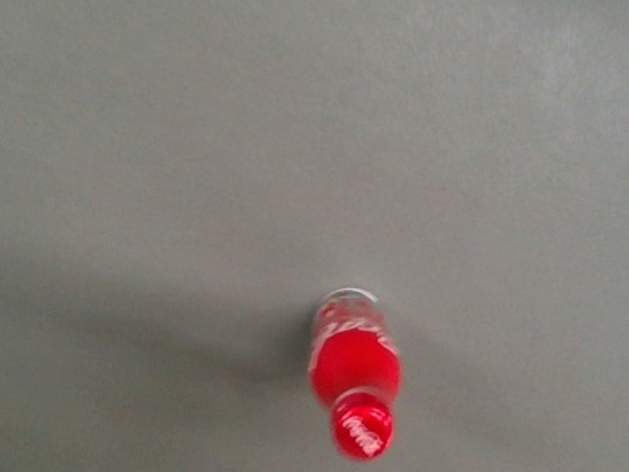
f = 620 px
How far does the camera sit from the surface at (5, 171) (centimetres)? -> Around 42.5cm.
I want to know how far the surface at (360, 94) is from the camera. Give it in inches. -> It's roughly 16.6in from the lens.
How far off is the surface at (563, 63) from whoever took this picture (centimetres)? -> It's 42.0cm away.
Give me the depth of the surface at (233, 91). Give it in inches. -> 16.5in from the camera.
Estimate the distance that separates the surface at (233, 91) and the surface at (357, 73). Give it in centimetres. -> 8.3cm
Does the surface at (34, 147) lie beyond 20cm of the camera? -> Yes
